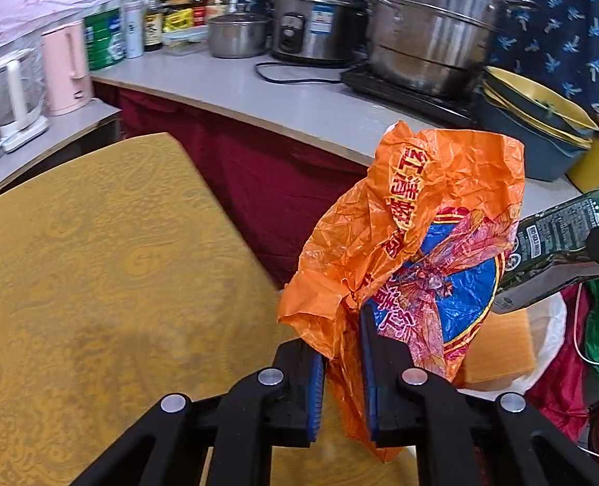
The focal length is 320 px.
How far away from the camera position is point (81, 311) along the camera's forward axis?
0.845ft

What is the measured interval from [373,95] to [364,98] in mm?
33

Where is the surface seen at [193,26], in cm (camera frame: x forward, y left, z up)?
(89.0, 39.8, 73.9)

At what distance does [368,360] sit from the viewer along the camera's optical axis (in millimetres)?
83

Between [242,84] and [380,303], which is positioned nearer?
[380,303]

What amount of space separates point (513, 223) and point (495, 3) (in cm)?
53.9

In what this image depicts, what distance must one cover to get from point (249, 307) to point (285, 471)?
0.473 feet

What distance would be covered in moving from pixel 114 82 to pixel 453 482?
0.938 meters

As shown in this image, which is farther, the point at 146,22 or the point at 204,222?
the point at 146,22

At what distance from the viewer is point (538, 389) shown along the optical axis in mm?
527

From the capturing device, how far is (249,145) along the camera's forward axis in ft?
2.156

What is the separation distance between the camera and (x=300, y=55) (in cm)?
70.7

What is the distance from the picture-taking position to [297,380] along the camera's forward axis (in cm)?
8.0

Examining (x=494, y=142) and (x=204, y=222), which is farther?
(x=204, y=222)

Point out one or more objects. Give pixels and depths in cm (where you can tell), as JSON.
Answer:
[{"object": "yellow tablecloth", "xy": [70, 269], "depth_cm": 29.1}, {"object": "pink kettle", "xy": [65, 68]}, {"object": "carton", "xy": [582, 243], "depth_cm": 12.0}, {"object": "crumpled orange plastic wrapper", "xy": [425, 227], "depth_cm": 11.4}, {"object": "rice cooker", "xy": [313, 19], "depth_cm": 63.2}]

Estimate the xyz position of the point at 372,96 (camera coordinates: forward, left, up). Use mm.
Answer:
(608, -146, 306)

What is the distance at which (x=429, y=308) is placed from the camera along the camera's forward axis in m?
0.113

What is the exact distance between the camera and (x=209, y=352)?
0.247 meters
